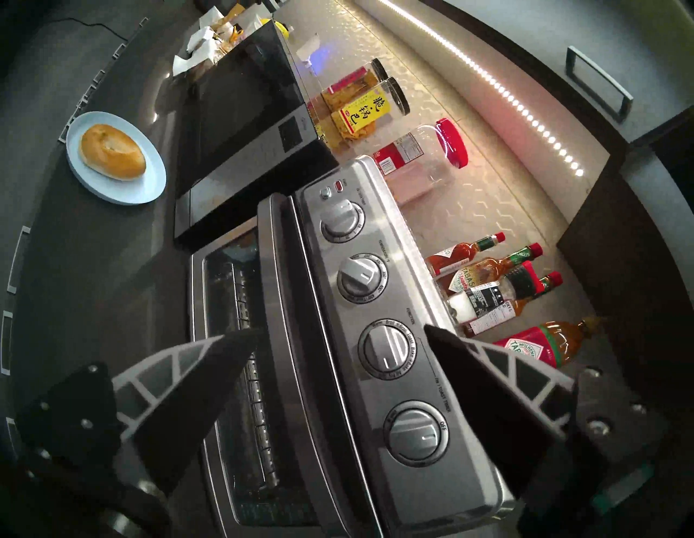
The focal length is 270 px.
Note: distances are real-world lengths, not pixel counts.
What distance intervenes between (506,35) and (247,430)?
63.7 cm

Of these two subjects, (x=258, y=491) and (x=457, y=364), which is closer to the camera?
(x=457, y=364)

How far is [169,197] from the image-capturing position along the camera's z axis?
0.454 metres

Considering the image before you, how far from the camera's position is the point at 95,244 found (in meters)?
0.298

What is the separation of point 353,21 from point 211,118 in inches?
43.74

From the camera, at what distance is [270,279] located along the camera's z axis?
0.238 meters

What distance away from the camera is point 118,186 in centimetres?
35.5

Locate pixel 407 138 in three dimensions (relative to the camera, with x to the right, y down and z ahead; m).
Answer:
(0.141, -0.274, 0.565)

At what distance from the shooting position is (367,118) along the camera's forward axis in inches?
23.27

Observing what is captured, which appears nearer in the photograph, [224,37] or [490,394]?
[490,394]

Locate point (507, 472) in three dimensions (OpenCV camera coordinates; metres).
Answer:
(0.045, 0.057, 0.059)

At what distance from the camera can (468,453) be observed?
6.86 inches

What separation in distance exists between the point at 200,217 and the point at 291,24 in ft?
5.570

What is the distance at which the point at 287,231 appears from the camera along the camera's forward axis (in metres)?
0.291

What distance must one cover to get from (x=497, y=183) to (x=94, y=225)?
78.1cm

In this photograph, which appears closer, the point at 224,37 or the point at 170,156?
the point at 170,156

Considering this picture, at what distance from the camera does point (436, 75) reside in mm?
783

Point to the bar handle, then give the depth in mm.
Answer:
[282,325], 215 mm
